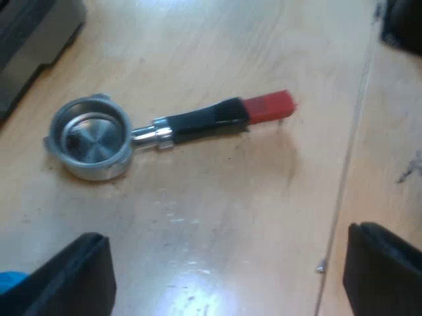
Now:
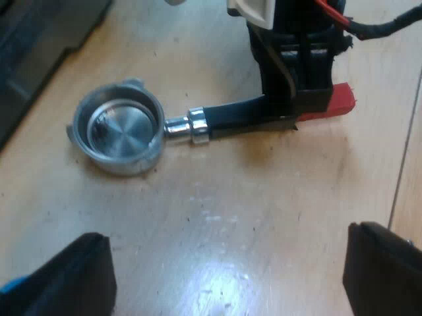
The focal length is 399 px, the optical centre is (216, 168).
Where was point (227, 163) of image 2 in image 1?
[190, 170]
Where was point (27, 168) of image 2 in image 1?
[3, 175]
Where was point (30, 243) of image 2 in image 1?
[6, 244]
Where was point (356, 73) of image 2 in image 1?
[303, 91]
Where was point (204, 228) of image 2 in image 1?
[169, 228]
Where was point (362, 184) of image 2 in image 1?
[308, 188]
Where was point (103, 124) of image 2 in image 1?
[77, 134]
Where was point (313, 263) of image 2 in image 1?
[266, 257]
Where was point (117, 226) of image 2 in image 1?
[88, 228]
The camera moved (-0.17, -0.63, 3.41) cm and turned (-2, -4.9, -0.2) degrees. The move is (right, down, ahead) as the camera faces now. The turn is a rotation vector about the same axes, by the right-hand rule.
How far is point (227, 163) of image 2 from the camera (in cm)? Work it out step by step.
In image 1: (190, 170)
Lens distortion: small
Without the rotation = (190, 170) rotated by (2, 4.9, 0.2) degrees = (224, 156)
Disparity in y = 156 - 163 = -7 px, too small to triangulate
Estimated depth ≈ 30.4 cm
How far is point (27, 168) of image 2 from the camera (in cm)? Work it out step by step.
In image 1: (3, 175)
Lens distortion: small
Without the rotation = (3, 175) rotated by (2, 4.9, 0.2) degrees = (45, 160)
Disparity in x = 45 - 27 = 18 px
Pixels from centre = 45 - 216 = -171 px
Depth = (focal length × move right - pixels from centre × move ahead) / disparity = (399 × (-0.17) - (-171) × 3.41) / 18 = (-67.83 - (-583.11)) / 18 = 515.28 / 18 = 28.6 cm
